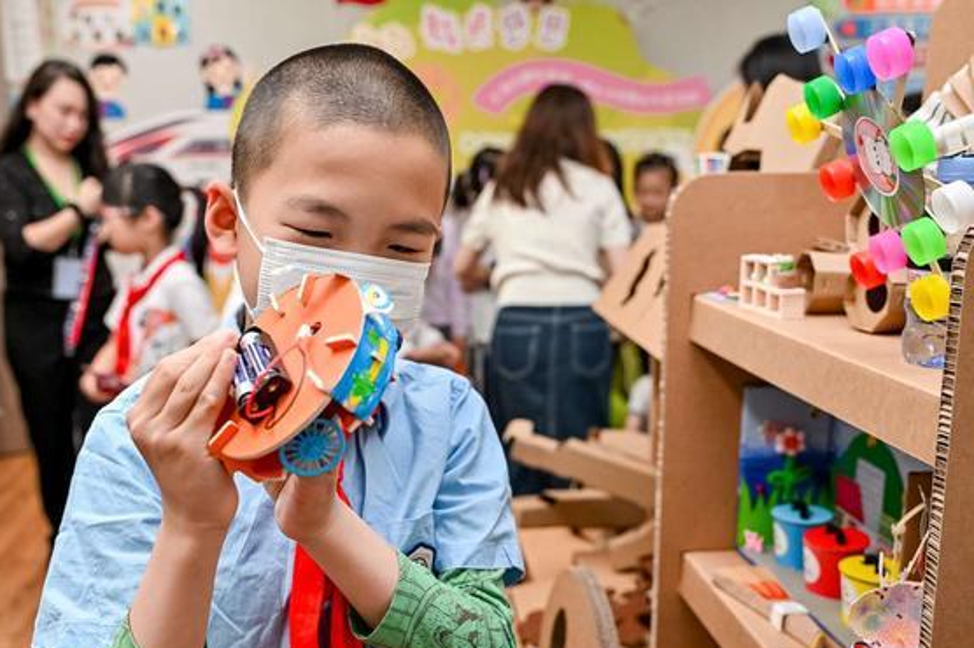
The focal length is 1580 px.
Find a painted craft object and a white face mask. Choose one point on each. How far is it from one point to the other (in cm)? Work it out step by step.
Painted craft object: at (307, 379), depth: about 104.8 cm
White face mask: at (335, 261), depth: about 119.0 cm
Difference in the image plane: about 8.9 cm
Depth difference = 119.0 - 104.8 = 14.2 cm
Straight-line distance = sqrt(difference in the image plane^2 + depth difference^2) = sqrt(8.9^2 + 14.2^2) = 16.8 cm
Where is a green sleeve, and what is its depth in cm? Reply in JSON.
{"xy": [451, 633], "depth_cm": 121.5}
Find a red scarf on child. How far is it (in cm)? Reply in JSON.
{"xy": [128, 314], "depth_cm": 293.6}
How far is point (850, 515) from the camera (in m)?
1.628
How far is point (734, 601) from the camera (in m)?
1.528
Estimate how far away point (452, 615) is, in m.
1.218
